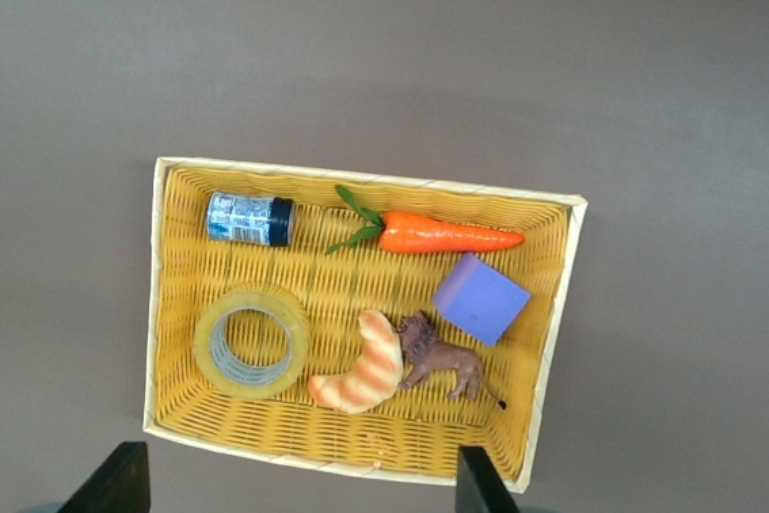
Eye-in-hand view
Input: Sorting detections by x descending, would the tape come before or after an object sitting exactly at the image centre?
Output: after
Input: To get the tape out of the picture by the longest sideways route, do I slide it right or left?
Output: right
